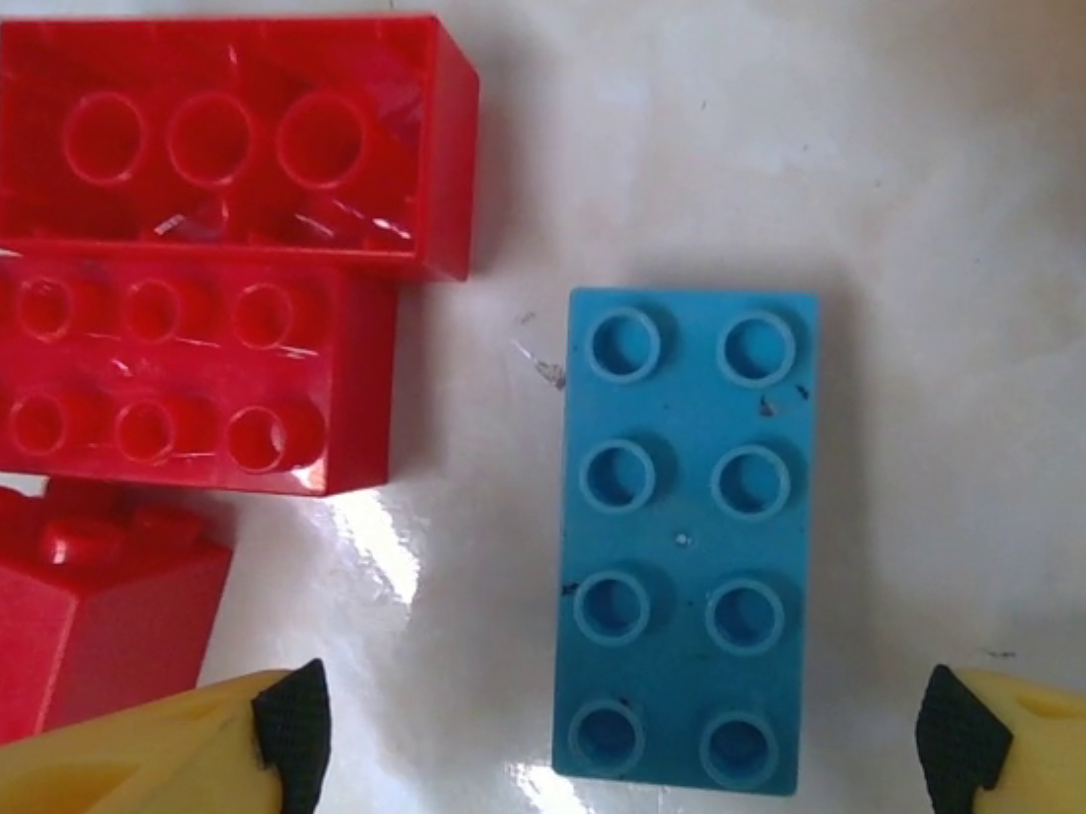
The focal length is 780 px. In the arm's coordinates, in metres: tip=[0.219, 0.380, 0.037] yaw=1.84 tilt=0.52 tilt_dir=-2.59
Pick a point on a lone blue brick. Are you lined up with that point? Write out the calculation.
Lone blue brick: at (686, 537)
Spot straight below the gripper: (629, 694)
Error right in the image ≈ 0.008 m
Error up in the image ≈ 0.020 m
Image right, in the arm's axes = (cos(yaw), sin(yaw)) = (cos(1.84), sin(1.84)) = (-0.266, 0.964)
Image up, in the arm's axes = (-sin(yaw), cos(yaw)) = (-0.964, -0.266)
Move = error right · image right + error up · image up = 0.008 · (-0.266, 0.964) + 0.020 · (-0.964, -0.266) = (-0.021, 0.002) m
Target = tip + move = (0.219, 0.380) + (-0.021, 0.002) = (0.198, 0.382) m
Length of the move = √((-0.021)² + 0.002²) = 0.021 m
Lined up (within 0.02 m)? 0.021 ≥ 0.02, so no
